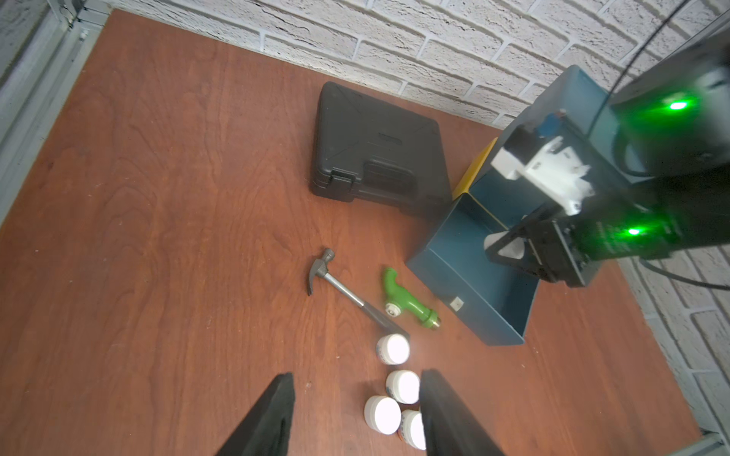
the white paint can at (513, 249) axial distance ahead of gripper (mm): 214
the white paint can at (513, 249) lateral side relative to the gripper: right
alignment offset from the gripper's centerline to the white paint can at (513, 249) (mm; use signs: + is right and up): 191, -71
